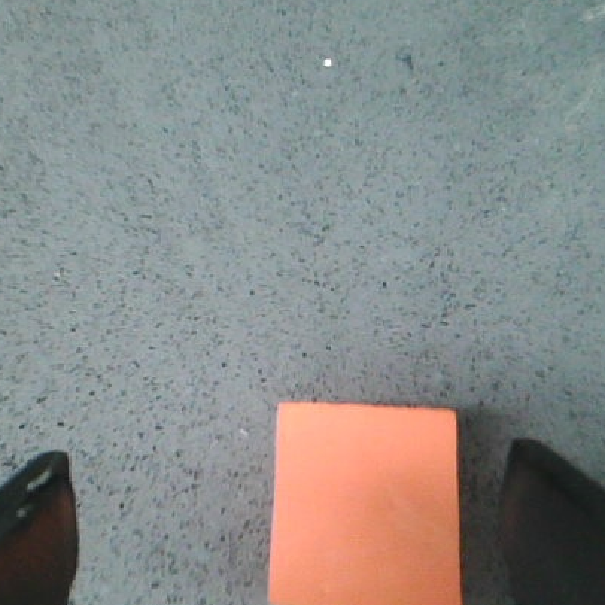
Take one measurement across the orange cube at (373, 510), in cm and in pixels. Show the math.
True size ≈ 5.7 cm
Edges: (274, 506), (457, 515)
Size in pixels = √((457 − 274)² + (515 − 506)²) = 183 px
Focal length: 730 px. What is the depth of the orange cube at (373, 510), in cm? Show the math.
Distance from the camera = focal length × true size / size in pixels = 730 × 5.7 / 183 = 22.7 cm
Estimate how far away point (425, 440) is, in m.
0.24
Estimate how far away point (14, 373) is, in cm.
31.7
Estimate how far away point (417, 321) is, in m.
0.32
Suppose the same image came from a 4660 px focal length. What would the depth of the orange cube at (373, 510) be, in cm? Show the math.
Distance from the camera = focal length × true size / size in pixels = 4660 × 5.7 / 183 = 145.1 cm
